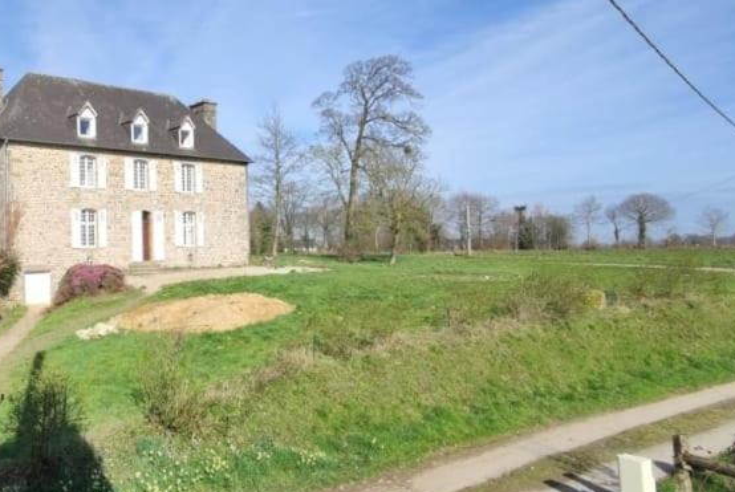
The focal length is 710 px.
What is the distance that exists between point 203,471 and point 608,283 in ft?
47.8

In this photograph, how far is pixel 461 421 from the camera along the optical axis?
435 inches

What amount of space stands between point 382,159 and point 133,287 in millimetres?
19280

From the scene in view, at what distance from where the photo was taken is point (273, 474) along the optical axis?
28.3 ft

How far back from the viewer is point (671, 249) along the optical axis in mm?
50702

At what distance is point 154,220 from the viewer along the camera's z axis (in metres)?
33.7

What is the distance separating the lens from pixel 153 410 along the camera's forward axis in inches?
393

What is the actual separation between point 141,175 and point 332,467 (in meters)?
27.2

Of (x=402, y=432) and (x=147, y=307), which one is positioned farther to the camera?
(x=147, y=307)

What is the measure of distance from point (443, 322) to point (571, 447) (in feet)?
19.7

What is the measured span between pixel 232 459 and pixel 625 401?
282 inches

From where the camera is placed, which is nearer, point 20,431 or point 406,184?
point 20,431

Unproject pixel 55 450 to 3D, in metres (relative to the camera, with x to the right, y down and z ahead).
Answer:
(-3.65, 2.39, 8.62)

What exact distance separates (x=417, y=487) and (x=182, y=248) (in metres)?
28.2

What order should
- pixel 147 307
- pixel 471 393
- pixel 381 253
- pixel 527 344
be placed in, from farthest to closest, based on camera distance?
1. pixel 381 253
2. pixel 147 307
3. pixel 527 344
4. pixel 471 393

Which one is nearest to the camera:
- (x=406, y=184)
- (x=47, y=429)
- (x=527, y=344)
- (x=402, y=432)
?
(x=47, y=429)

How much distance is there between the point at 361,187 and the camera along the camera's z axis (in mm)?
45670

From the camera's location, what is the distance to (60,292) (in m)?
29.2

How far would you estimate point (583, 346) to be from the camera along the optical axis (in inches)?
598

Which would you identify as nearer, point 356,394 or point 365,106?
point 356,394

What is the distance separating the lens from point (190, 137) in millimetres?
35667

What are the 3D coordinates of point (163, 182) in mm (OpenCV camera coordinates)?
(-9591, -3021, 34235)

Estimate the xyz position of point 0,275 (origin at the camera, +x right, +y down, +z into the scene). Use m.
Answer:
(-14.25, 1.13, 28.73)
